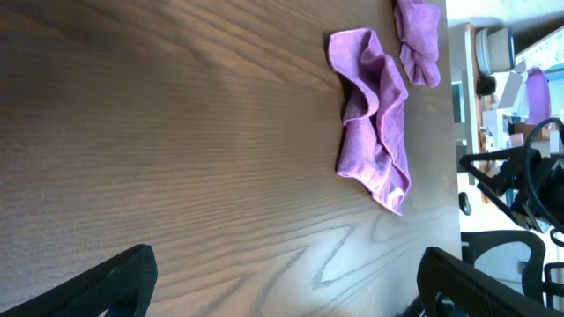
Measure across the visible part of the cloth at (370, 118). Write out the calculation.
True size: about 25.0 cm
Edge pixels: (364, 28), (377, 201)
Size in pixels = sqrt((377 - 364)^2 + (201 - 28)^2) = 173 px
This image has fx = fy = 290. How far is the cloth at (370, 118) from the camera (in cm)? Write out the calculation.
Depth = focal length * true size / size in pixels = 290 * 25.0 / 173 = 41.9 cm
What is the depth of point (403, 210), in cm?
52.6
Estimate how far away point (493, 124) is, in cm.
113.0
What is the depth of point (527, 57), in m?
1.17
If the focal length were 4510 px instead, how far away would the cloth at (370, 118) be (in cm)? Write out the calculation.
Depth = focal length * true size / size in pixels = 4510 * 25.0 / 173 = 651.7 cm
